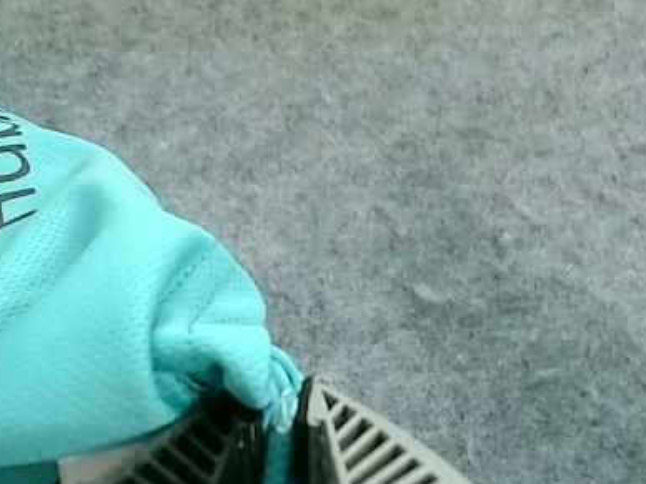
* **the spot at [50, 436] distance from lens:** 103 mm
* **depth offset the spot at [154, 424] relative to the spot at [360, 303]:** -131 mm
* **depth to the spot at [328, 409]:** 117 mm
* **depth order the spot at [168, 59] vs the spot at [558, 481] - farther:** the spot at [168, 59]
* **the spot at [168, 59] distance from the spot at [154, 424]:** 188 mm
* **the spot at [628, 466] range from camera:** 230 mm
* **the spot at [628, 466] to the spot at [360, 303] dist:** 94 mm
